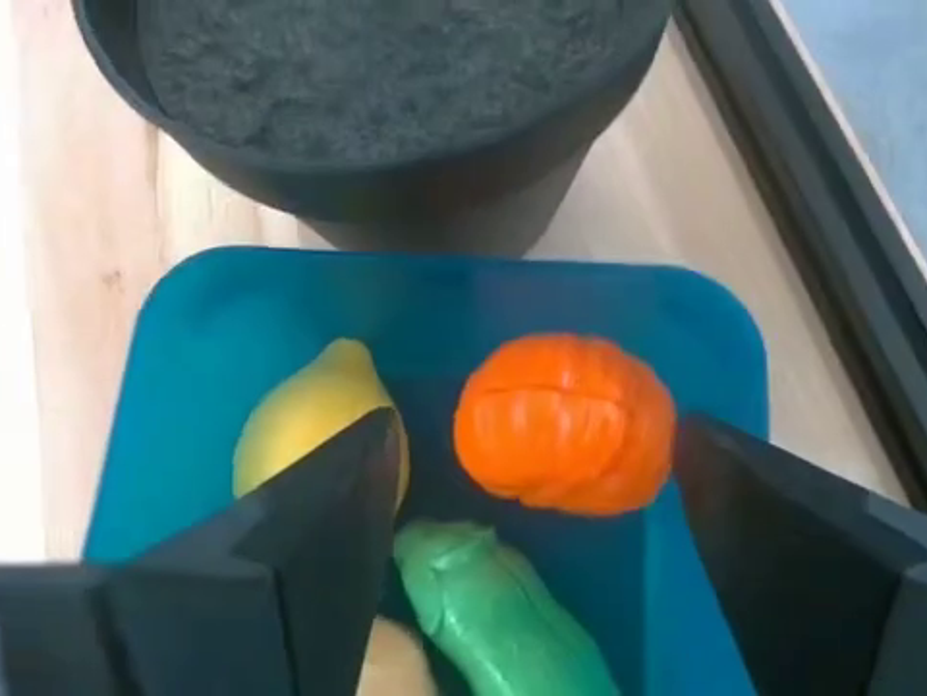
1. In a horizontally flipped print of this photo, which half, right or left, should you tell a friend to check for the lemon at x=311, y=414?
right
2. Suppose I rotate this shot 90° counterclockwise to make it portrait. Will the lemon at x=311, y=414 sit lower or higher in the frame than the teal tupperware at x=692, y=329?
lower
3. With the least rotation, the arm should get the teal tupperware at x=692, y=329 off the edge of the image. Should the camera yaw left or right?
left
